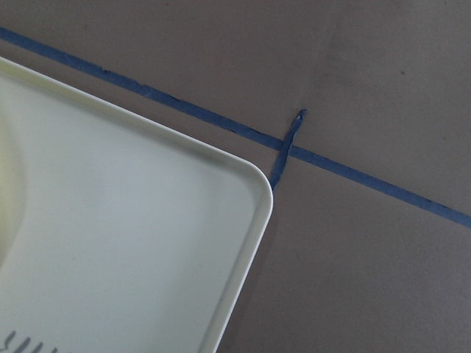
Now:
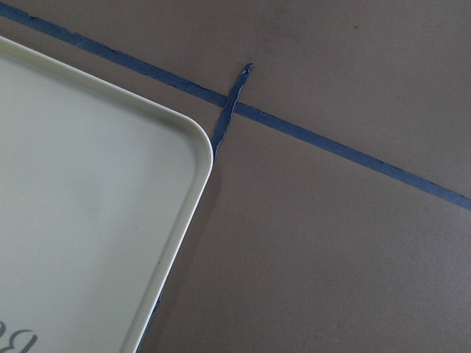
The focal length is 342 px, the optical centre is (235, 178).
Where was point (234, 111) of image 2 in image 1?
[289, 154]
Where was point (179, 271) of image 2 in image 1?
[242, 307]
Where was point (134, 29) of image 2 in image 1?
[197, 80]
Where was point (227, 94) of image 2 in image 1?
[282, 138]
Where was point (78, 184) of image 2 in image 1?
[149, 226]
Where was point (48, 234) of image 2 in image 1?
[123, 273]
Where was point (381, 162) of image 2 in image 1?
[429, 201]
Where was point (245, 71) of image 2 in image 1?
[299, 117]
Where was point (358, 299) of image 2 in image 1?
[410, 334]
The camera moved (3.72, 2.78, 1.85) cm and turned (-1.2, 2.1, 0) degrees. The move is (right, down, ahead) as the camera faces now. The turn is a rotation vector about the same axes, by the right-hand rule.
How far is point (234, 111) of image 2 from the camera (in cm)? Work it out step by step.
Same point in image 1: (289, 154)
Lens distortion: small
Corrected for the turn = (289, 154) rotated by (1.2, -2.1, 0) degrees = (276, 147)
Shift in x = 276 − 234 = 42 px
Pixels from centre = 276 − 235 = 41 px
Depth = (focal length × move right − pixels from centre × move ahead) / shift = (342 × 3.72 − 41 × 1.85) / 42 = (1272.24 − 75.85) / 42 = 1196.39 / 42 = 28.5 cm
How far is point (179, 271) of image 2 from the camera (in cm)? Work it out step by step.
Same point in image 1: (242, 307)
Lens distortion: small
Corrected for the turn = (242, 307) rotated by (1.2, -2.1, 0) degrees = (229, 299)
Shift in x = 229 − 179 = 50 px
Pixels from centre = 229 − 235 = -6 px
Depth = (focal length × move right − pixels from centre × move ahead) / shift = (342 × 3.72 − (-6) × 1.85) / 50 = (1272.24 − (-11.1)) / 50 = 1283.34 / 50 = 25.7 cm
